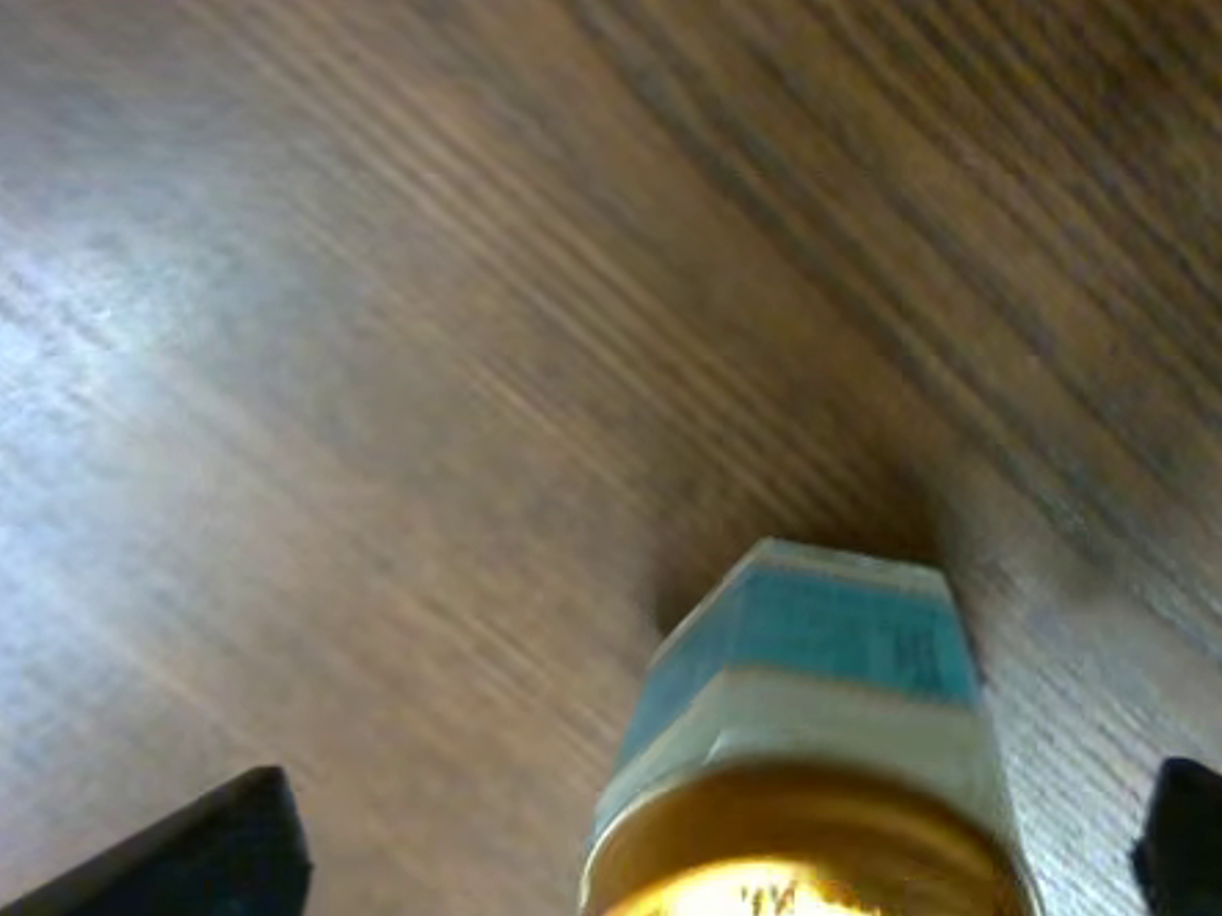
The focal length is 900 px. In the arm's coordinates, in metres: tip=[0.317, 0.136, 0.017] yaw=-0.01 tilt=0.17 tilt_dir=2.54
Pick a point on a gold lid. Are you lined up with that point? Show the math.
Gold lid: at (795, 798)
Where the gripper would land: (751, 681)
Error right in the picture ≈ 0.009 m
Error up in the picture ≈ 0.019 m (as if seen from straight overhead; perspective puts the point's pixel below the landing spot)
Picture right, in the arm's axes = (cos(yaw), sin(yaw)) = (cos(-0.01), sin(-0.01)) = (1.000, -0.010)
Picture up, in the arm's axes = (-sin(yaw), cos(yaw)) = (0.010, 1.000)
Move = error right · picture right + error up · picture up = 0.009 · (1.000, -0.010) + 0.019 · (0.010, 1.000) = (0.009, 0.019) m
Goal = tip + move = (0.317, 0.136) + (0.009, 0.019) = (0.326, 0.155) m
Length of the move = √(0.009² + 0.019²) = 0.021 m
Lined up (within 0.02 m)? 0.021 ≥ 0.02, so no
